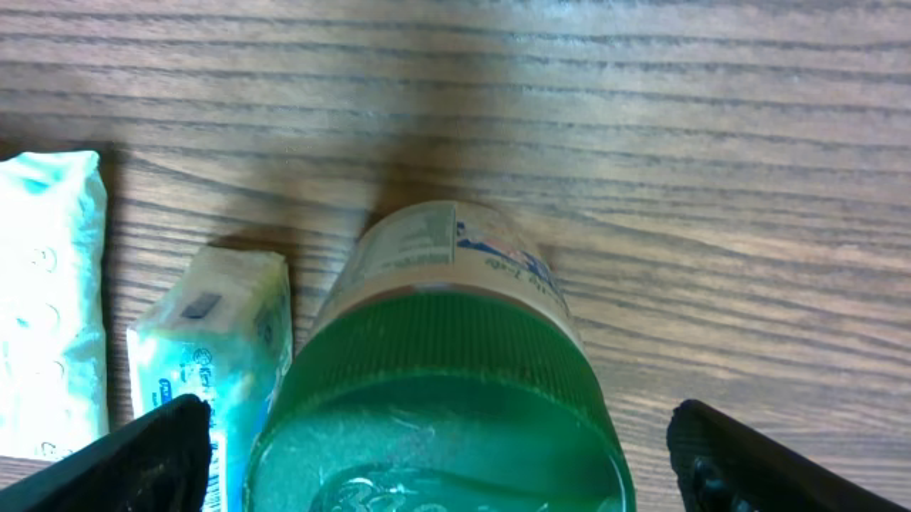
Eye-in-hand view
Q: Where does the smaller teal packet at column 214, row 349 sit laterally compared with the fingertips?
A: Left 5.4 cm.
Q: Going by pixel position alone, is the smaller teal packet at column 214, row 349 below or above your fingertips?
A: Above.
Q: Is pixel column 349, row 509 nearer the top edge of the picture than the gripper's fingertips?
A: No.
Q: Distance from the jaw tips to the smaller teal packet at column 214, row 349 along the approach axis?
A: 1.5 cm.
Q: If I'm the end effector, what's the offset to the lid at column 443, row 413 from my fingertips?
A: Left 0.1 cm, up 2.2 cm, back 2.0 cm.
